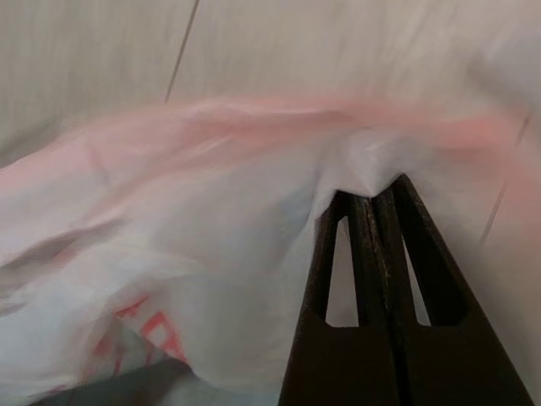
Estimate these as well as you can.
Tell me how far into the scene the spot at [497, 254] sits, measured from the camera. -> Its depth is about 36 cm.
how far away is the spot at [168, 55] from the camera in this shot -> 45 cm, roughly.
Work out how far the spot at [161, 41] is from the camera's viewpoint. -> 45 cm or so.
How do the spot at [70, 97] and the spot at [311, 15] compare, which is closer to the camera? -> The spot at [311, 15] is in front.
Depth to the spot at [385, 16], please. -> Approximately 39 cm.
